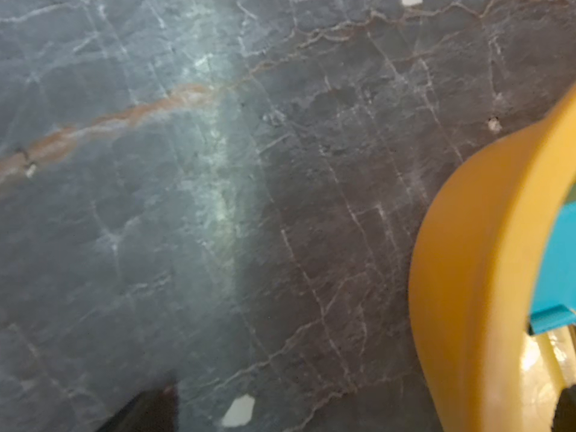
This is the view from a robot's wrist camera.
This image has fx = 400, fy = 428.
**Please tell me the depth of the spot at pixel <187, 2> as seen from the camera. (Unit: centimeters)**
About 10.8 cm.

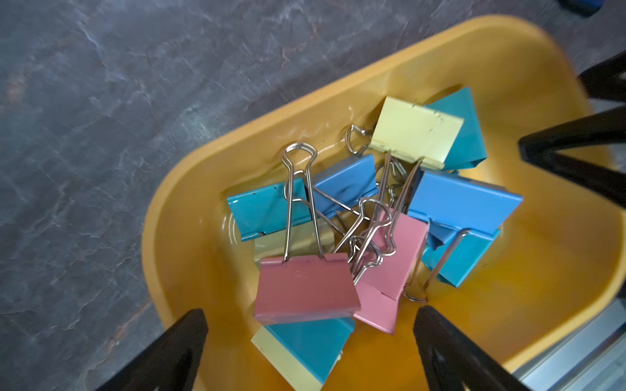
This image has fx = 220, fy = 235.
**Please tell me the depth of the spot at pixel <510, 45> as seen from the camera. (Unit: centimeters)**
About 13.0 cm.

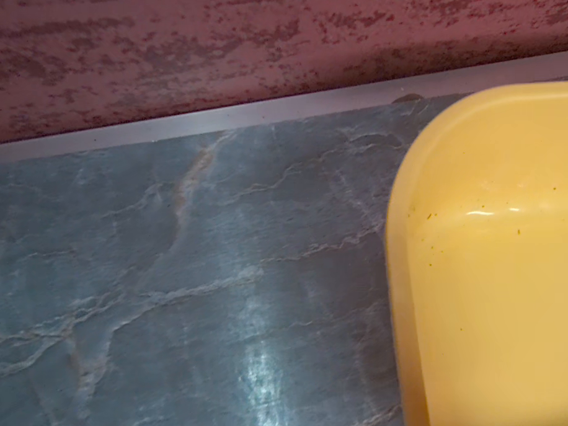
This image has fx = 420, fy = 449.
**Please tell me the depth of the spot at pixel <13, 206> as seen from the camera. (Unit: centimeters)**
About 20.0 cm.

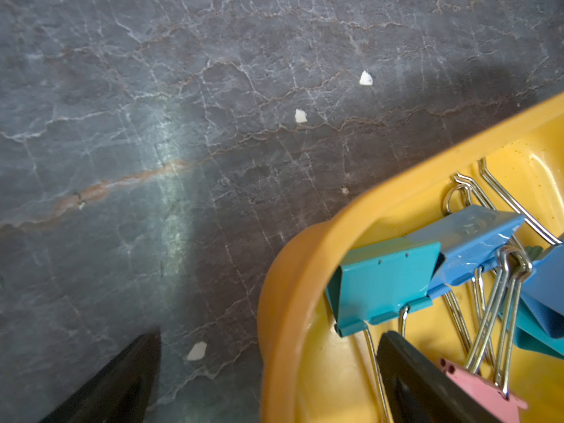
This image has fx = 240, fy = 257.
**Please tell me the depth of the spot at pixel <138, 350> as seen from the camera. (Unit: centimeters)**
About 8.0 cm.

